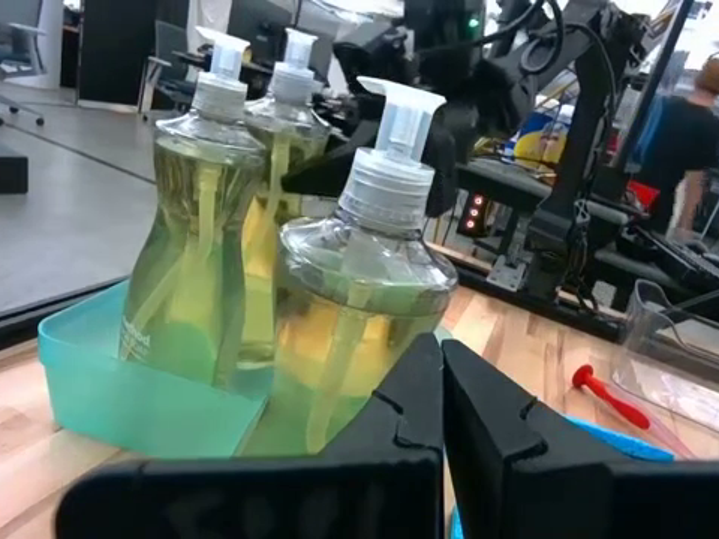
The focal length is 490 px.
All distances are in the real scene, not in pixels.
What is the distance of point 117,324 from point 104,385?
77 mm

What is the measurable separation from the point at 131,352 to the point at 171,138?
132 mm

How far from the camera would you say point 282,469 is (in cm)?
3.6

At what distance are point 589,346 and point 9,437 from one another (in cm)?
61.6

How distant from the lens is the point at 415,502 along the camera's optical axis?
0.118 ft

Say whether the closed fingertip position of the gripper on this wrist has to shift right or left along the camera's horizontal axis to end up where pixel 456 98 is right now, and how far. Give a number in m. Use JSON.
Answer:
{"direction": "right", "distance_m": 0.050}

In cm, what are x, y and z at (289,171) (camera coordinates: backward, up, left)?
(-33.5, 6.7, 4.6)

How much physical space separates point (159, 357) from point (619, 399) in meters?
0.453

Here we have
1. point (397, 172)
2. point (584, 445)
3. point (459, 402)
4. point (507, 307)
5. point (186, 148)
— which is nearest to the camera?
point (584, 445)

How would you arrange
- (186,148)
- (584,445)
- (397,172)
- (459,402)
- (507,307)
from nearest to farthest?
(584,445), (459,402), (397,172), (186,148), (507,307)

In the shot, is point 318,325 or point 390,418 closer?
point 390,418

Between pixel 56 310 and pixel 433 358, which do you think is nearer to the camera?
pixel 433 358

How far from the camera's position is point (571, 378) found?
0.541 meters

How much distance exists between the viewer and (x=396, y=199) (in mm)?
149

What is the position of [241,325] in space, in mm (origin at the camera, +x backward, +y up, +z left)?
(-320, -36, 75)

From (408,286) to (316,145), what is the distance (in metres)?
0.208

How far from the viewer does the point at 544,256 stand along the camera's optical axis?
73.3cm

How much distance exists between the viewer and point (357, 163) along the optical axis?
149 mm

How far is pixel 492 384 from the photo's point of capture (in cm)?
7.9

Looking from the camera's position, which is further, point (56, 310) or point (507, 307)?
point (507, 307)

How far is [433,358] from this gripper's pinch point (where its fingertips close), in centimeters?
1.8

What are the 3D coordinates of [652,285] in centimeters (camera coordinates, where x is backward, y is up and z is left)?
(-69.6, -2.4, -44.3)

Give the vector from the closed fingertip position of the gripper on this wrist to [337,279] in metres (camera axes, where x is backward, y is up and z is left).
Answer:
(-0.037, 0.017, 0.026)

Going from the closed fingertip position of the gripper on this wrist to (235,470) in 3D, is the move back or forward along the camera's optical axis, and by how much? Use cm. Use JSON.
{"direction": "back", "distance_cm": 7.2}

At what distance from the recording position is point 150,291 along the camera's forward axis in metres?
0.294

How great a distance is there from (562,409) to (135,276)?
40.2 cm

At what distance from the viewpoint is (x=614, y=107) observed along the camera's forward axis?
0.605m
